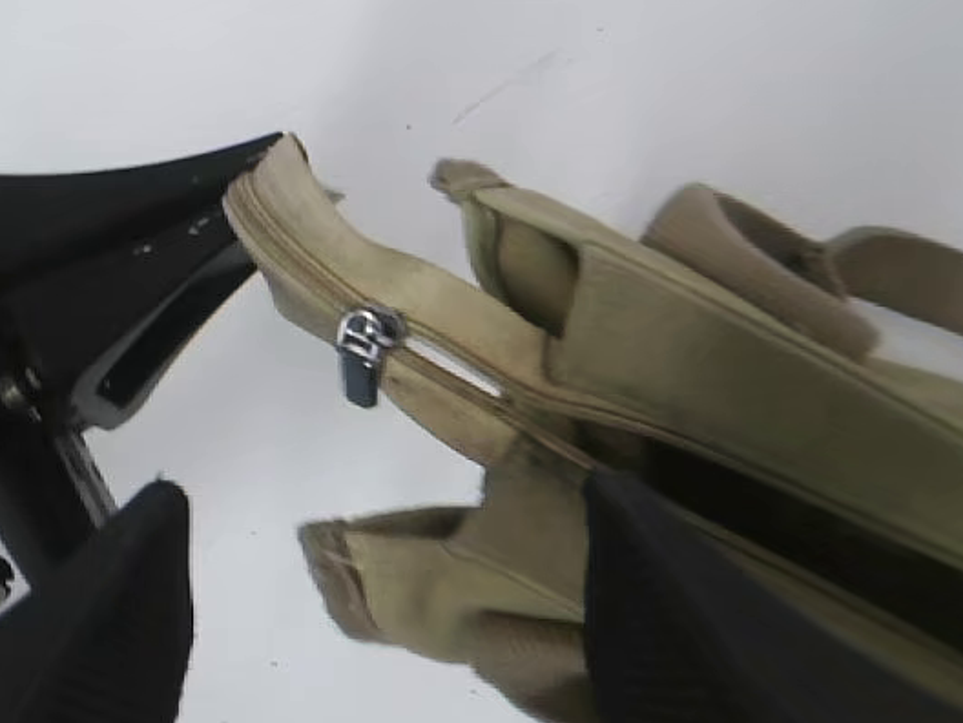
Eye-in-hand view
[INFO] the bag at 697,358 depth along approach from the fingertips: 1.4in
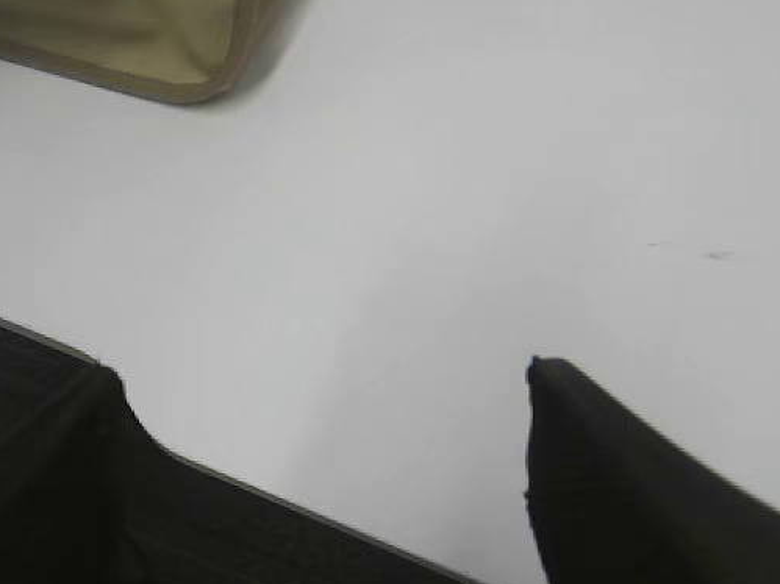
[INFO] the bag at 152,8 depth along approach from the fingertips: 10.9in
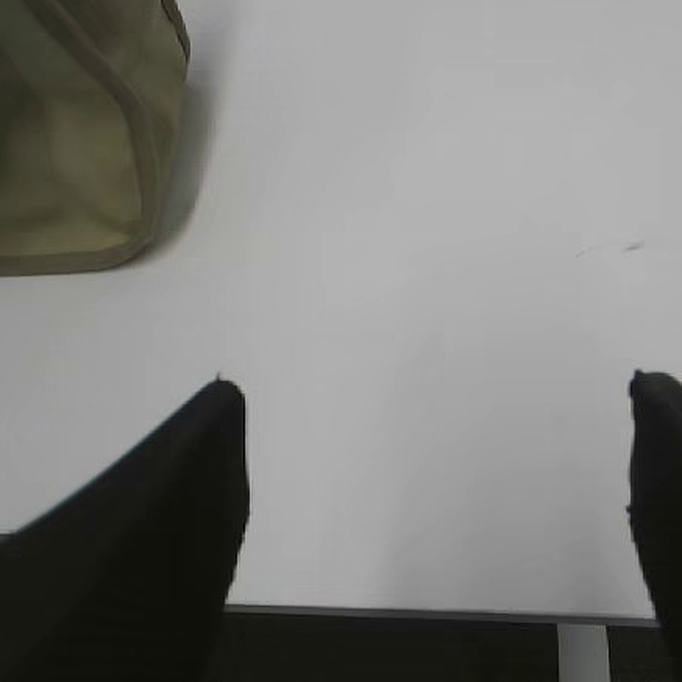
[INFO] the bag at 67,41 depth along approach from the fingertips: 8.7in
